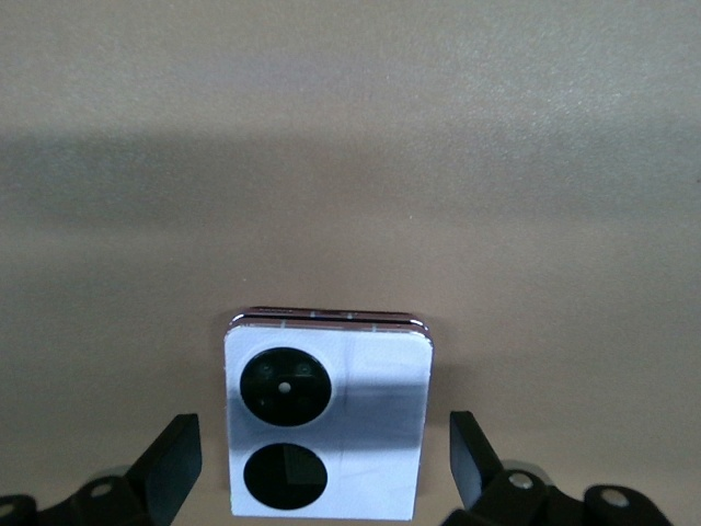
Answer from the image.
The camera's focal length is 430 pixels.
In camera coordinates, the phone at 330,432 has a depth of 15 centimeters.
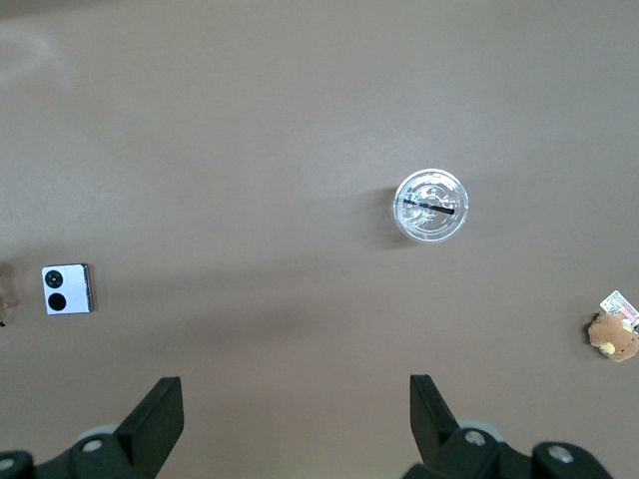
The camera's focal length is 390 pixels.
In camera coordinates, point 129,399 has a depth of 69 centimeters.
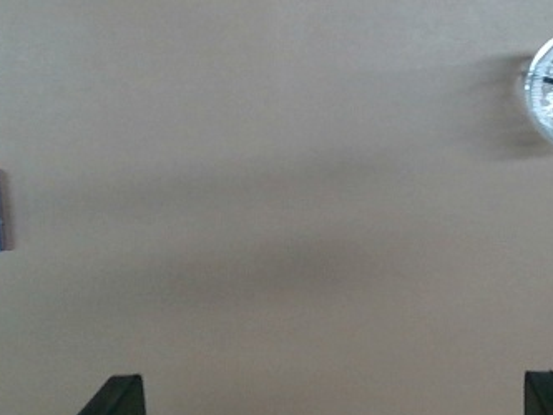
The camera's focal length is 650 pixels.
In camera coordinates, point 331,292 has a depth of 67 centimeters.
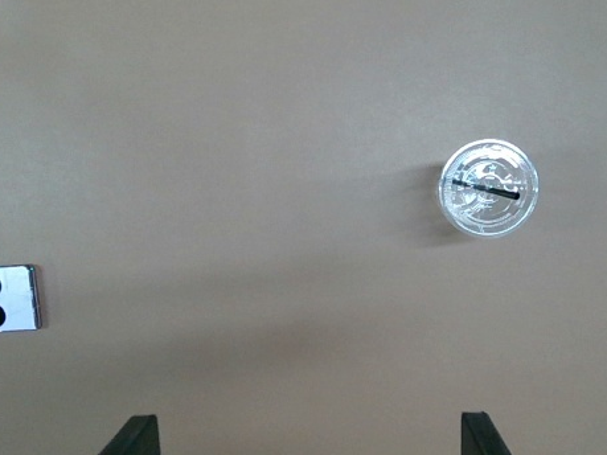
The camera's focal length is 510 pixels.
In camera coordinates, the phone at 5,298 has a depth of 69 centimeters.
